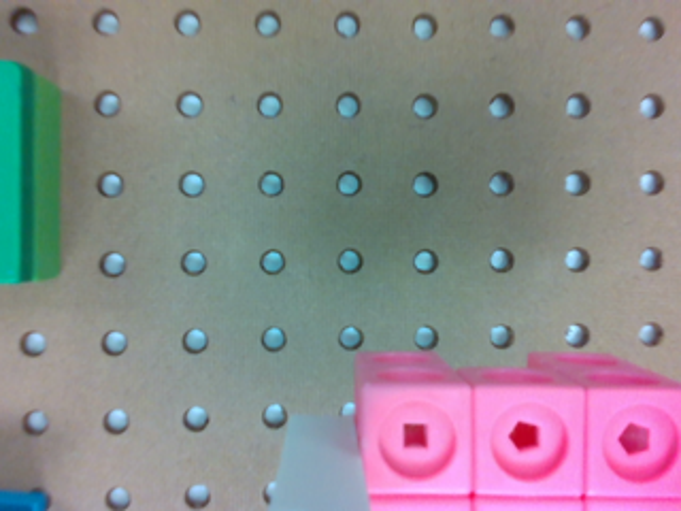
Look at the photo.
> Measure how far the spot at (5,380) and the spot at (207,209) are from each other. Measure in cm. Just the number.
8.4
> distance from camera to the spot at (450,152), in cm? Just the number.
21.6
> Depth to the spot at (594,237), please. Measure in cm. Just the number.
22.1
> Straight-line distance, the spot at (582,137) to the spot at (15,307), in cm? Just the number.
19.3
